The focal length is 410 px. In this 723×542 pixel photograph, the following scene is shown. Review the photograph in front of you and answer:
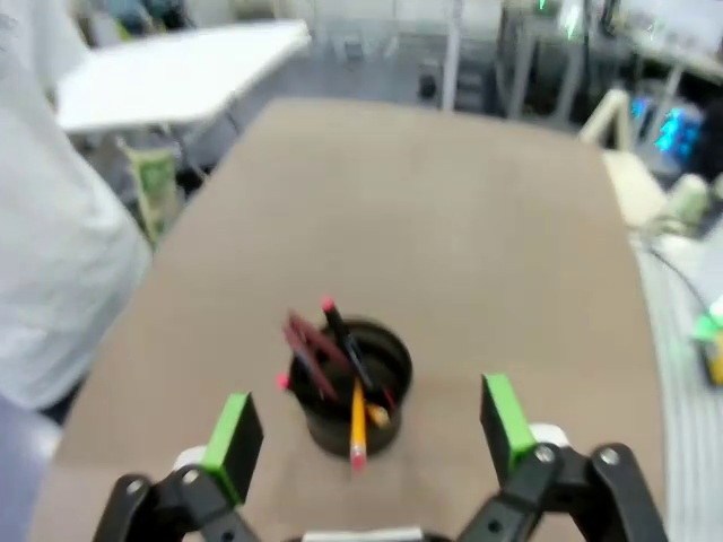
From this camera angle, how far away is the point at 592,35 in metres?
1.571

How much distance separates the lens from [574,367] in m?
0.369

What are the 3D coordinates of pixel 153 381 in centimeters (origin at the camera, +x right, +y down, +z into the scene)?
(-20.9, 10.1, 36.3)

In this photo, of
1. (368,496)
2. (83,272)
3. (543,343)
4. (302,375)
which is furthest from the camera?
(83,272)

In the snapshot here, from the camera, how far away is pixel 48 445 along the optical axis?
1154 millimetres

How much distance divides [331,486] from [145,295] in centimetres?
29.8

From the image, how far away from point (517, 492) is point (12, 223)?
509 millimetres

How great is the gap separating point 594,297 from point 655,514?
41.1cm

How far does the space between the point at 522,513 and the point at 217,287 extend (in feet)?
1.351

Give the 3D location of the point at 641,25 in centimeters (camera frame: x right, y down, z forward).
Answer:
(157.9, -144.5, 161.5)

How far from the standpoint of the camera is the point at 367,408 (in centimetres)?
27.2

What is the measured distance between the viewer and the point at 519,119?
2117 millimetres

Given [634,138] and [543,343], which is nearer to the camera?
[543,343]

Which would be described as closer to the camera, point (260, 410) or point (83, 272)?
point (260, 410)

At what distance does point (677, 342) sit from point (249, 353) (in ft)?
2.092

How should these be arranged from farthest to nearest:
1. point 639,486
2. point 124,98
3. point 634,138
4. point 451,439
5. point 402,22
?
point 402,22 > point 634,138 > point 124,98 > point 451,439 > point 639,486

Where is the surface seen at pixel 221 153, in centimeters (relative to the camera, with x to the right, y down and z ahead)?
(-83.7, -75.1, 226.2)

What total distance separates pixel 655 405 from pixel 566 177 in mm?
361

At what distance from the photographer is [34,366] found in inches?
16.15

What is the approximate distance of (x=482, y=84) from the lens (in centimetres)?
224.6

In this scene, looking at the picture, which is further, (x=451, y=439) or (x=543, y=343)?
(x=543, y=343)

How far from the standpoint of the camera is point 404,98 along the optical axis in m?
2.658

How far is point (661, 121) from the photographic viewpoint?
1.871 metres
